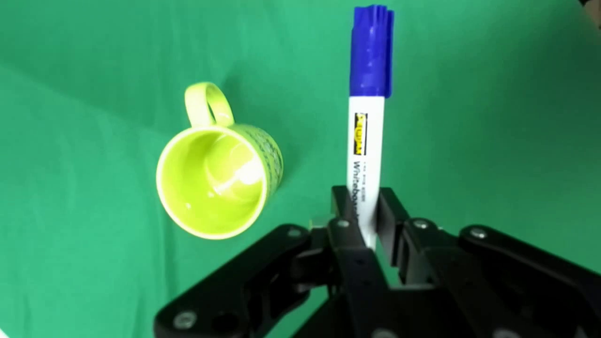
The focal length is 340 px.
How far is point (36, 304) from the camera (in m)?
0.410
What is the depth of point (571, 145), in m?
0.319
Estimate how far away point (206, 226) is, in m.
0.282
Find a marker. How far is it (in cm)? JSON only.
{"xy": [374, 18], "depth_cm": 14.6}
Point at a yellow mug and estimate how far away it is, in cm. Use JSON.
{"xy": [219, 168], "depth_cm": 34.6}
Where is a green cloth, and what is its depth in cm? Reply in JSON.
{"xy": [491, 162], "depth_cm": 32.8}
